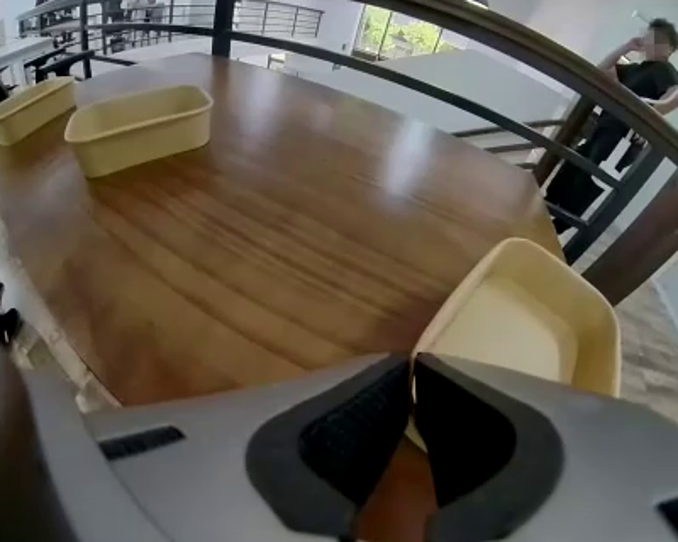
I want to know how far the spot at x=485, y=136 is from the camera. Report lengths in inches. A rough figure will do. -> 67 inches
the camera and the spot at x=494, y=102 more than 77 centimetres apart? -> Yes
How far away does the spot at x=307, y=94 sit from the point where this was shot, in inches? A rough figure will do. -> 19 inches
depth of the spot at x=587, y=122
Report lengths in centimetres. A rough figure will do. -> 111 centimetres
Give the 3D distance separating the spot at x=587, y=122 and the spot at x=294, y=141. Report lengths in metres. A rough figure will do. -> 2.21 metres
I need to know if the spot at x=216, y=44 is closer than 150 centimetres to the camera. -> Yes
